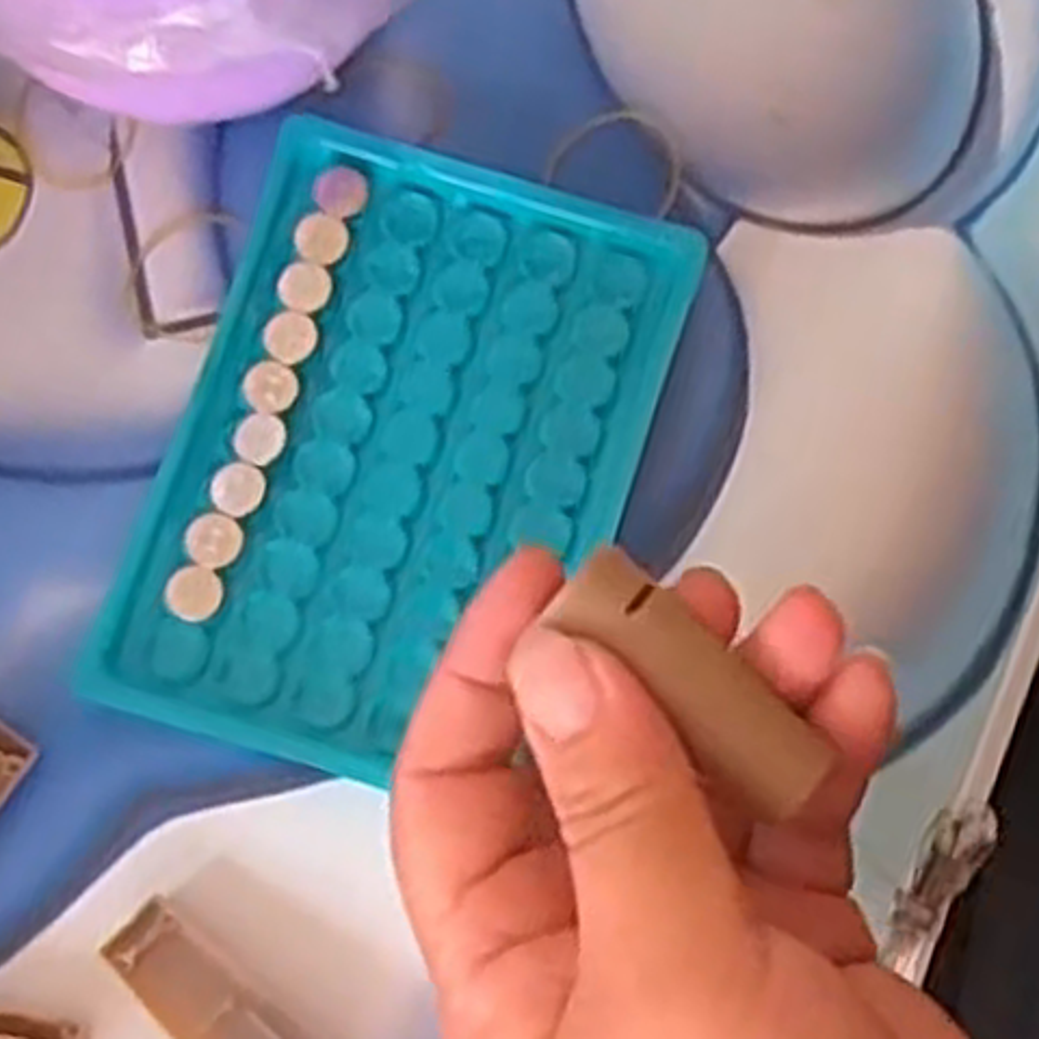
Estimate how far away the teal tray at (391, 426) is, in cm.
31.8
